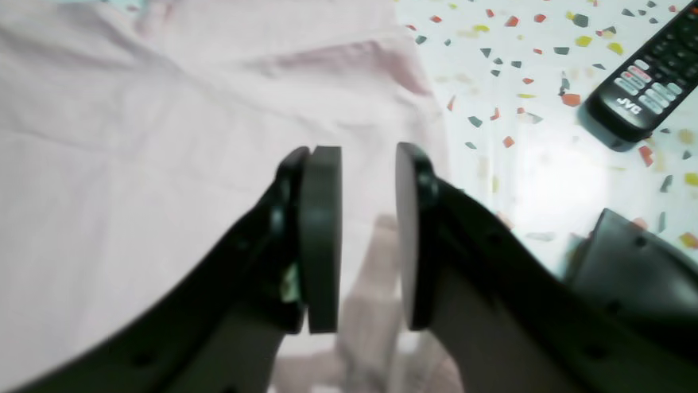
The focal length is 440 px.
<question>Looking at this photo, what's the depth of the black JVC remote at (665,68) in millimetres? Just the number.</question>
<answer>289</answer>
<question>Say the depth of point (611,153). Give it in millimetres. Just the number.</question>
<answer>286</answer>
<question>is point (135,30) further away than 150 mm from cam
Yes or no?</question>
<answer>yes</answer>
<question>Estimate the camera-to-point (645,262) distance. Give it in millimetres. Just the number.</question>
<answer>236</answer>
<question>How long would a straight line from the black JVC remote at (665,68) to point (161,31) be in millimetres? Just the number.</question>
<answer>358</answer>
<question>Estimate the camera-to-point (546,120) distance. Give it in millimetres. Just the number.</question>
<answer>295</answer>
